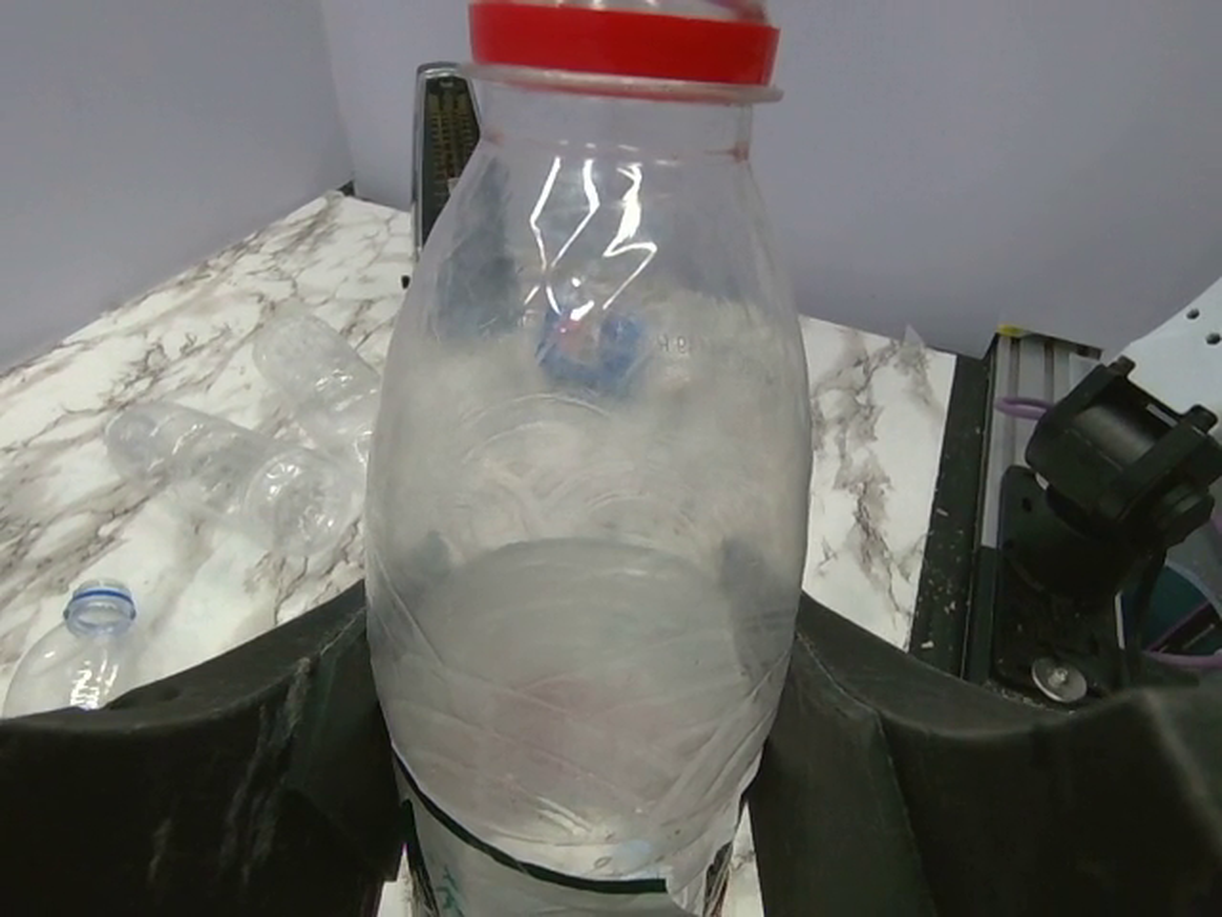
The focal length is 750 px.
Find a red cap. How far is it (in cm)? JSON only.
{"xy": [579, 39], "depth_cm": 6.6}
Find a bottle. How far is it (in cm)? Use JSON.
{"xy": [587, 501], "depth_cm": 7.5}
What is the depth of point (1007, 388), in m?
0.65
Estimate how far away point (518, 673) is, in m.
0.08
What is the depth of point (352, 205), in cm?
84.0
